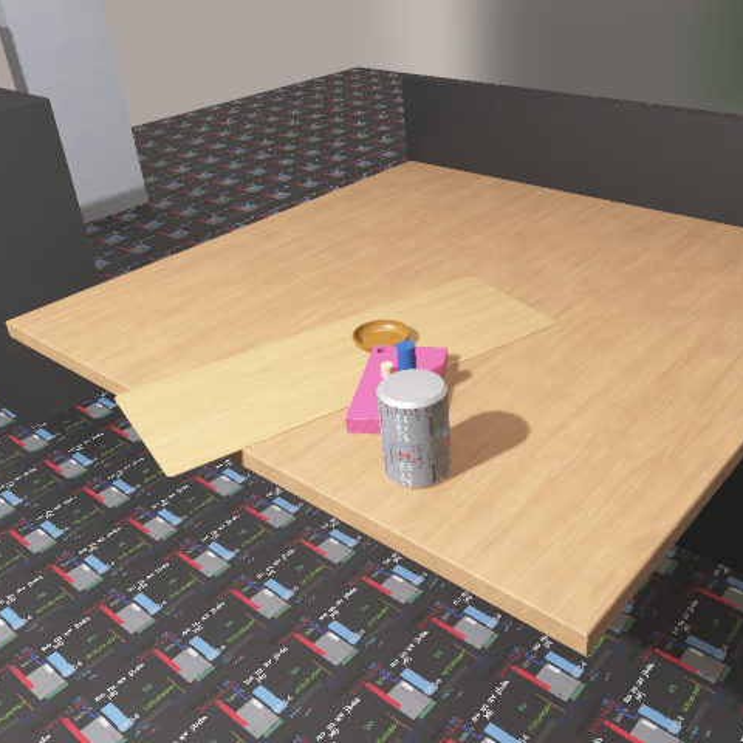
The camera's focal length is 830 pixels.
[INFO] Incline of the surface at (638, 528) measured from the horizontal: 0 deg
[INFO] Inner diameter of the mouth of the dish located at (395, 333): 3 inches
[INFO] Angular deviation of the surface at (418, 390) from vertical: 90 deg
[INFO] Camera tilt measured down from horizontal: 31 deg
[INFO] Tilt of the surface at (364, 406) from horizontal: 0 deg
